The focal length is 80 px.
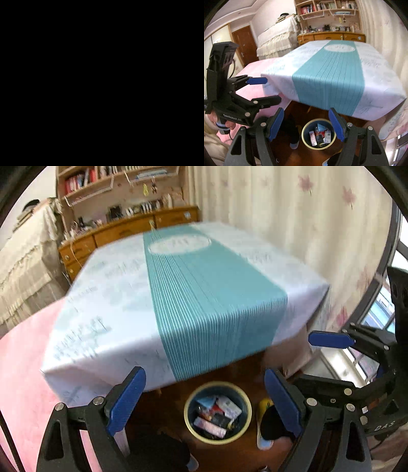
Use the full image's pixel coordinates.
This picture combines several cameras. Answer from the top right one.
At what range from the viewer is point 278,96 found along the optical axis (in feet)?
0.420

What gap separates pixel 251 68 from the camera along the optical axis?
108.1 cm

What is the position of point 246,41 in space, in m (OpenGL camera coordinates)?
(-2.484, 1.917, -2.103)

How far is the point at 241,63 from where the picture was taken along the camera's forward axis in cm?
212.3

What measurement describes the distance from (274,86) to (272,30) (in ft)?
6.280

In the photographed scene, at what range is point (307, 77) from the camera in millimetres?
239

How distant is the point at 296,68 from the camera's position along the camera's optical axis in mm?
299

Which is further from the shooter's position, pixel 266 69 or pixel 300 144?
pixel 300 144

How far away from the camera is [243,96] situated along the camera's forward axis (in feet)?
1.612

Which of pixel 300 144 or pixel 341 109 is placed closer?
pixel 341 109

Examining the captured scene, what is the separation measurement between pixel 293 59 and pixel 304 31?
4.388 ft

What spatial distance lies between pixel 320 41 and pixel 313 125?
76.6cm

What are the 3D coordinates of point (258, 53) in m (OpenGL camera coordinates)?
(-1.514, 1.075, -1.938)

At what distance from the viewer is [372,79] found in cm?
16.9

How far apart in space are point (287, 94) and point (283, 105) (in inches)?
12.10

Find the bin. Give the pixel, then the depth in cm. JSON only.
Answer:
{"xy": [305, 129], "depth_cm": 52.1}

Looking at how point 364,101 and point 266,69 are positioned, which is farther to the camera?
point 266,69

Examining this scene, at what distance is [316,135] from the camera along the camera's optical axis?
21.93 inches
